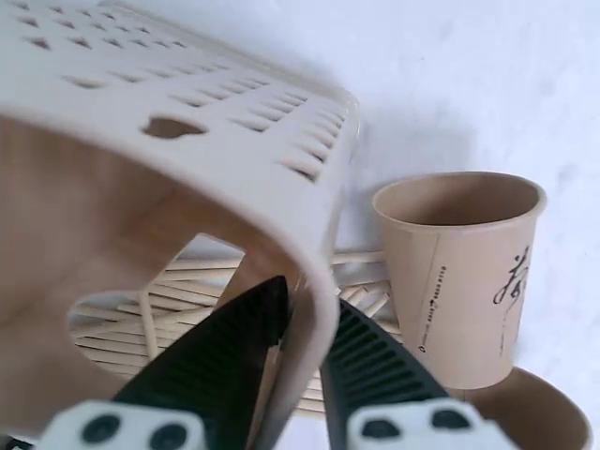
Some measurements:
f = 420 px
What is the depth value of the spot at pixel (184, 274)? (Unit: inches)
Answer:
9.8
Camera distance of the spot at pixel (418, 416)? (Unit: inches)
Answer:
3.0
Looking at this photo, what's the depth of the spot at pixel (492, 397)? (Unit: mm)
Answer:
241
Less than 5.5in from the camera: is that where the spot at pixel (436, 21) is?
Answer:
No.
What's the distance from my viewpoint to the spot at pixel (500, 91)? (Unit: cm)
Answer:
22.3
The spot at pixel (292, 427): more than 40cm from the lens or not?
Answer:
No.
